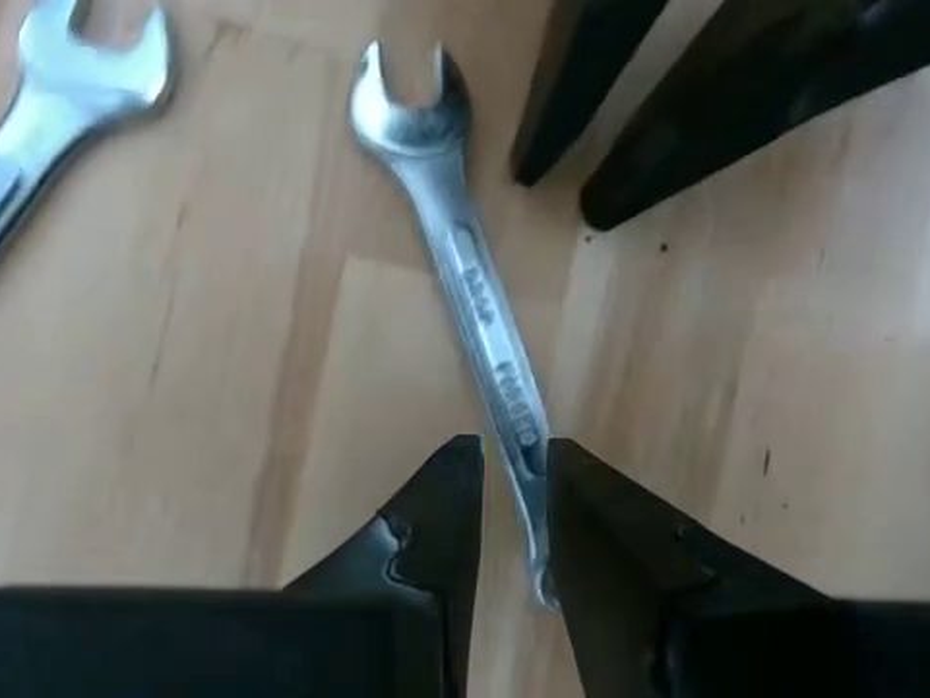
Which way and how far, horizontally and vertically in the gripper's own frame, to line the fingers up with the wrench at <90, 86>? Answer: left: 7.1 cm / up: 6.1 cm
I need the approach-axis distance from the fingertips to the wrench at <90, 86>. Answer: roughly 1.4 cm
